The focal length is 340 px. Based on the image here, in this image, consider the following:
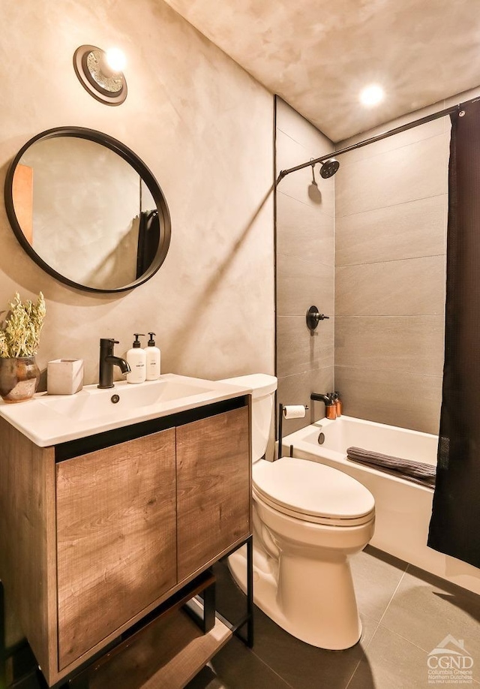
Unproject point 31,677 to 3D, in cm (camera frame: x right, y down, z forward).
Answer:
(-65, 103, 105)

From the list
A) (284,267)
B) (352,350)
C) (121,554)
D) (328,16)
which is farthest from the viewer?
(352,350)

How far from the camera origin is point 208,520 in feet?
3.43

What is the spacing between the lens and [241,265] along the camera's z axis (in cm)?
188

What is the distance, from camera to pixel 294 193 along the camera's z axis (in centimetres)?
224

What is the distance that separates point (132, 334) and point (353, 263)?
1834 millimetres

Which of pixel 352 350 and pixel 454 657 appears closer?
pixel 454 657

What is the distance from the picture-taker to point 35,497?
2.43 feet

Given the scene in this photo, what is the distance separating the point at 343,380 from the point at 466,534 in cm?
127

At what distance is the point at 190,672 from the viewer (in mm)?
1060

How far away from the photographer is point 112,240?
53.2 inches

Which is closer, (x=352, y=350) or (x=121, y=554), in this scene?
(x=121, y=554)

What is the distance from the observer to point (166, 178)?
59.4 inches

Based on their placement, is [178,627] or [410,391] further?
[410,391]

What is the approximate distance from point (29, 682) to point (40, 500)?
2.64 feet

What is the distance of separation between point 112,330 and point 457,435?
1600 mm

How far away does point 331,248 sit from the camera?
263 centimetres

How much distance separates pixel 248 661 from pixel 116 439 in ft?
3.47

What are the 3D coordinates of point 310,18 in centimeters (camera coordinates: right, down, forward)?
(33, -152, 157)

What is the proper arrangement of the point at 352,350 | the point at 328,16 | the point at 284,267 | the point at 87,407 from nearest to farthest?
the point at 87,407 → the point at 328,16 → the point at 284,267 → the point at 352,350

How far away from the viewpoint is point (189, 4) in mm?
1496

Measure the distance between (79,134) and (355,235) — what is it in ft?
6.40

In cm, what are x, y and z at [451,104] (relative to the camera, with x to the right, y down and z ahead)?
(133, -150, 211)
